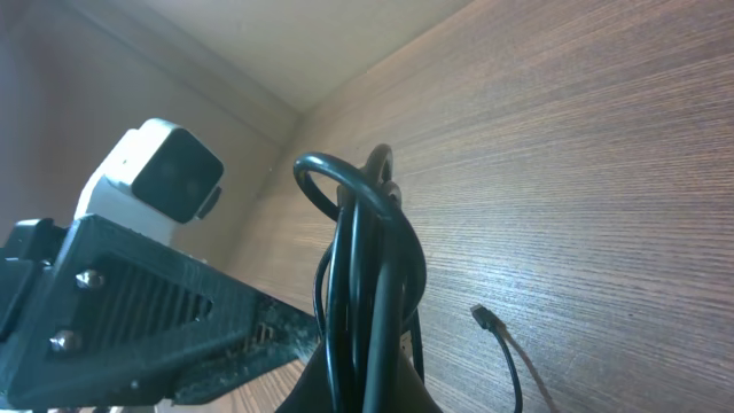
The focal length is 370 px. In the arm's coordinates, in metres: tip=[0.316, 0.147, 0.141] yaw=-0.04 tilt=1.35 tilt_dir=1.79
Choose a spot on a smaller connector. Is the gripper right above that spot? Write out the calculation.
Smaller connector: at (490, 322)
Going straight down, the gripper lands: below the picture
Offset right in the picture: about -0.049 m
Offset up in the picture: about 0.081 m
Picture right, in the arm's axes = (cos(yaw), sin(yaw)) = (cos(-0.04), sin(-0.04)) = (0.999, -0.040)
Picture up, in the arm's axes = (-sin(yaw), cos(yaw)) = (0.040, 0.999)
Move = offset right * picture right + offset up * picture up = -0.049 * (0.999, -0.040) + 0.081 * (0.040, 0.999) = (-0.046, 0.083) m
Goal = tip + move = (0.316, 0.147) + (-0.046, 0.083) = (0.270, 0.230) m
Length of the move = sqrt((-0.046)^2 + 0.083^2) = 0.095 m
Lined up (within 0.02 m)? 0.095 >= 0.02, so no
